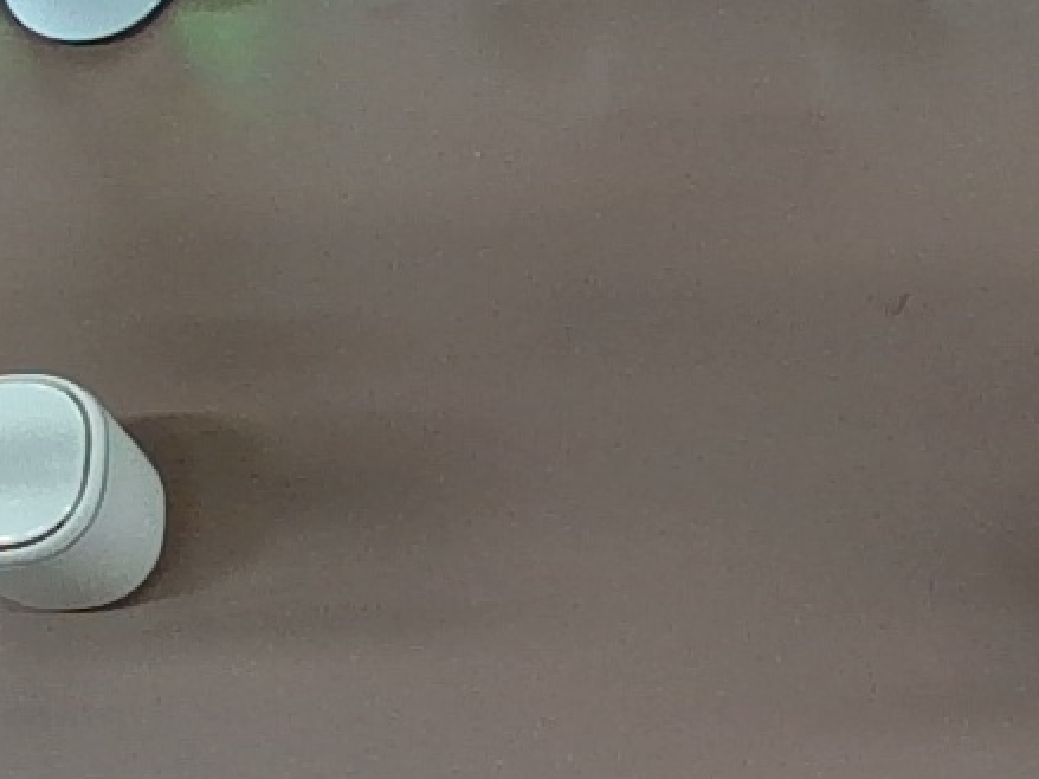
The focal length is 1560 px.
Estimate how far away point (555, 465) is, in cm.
115.3
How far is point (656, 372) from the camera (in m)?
1.178
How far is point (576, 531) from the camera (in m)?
1.134
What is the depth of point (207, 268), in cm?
122.2
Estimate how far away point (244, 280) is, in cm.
121.2
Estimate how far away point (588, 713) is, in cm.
108.7
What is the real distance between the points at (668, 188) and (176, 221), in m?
0.391
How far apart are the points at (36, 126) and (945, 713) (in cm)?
86.6
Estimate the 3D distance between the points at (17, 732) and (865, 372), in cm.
66.1
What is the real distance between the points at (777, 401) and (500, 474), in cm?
21.3
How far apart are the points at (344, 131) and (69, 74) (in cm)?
23.9
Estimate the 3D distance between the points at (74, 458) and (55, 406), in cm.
4.0
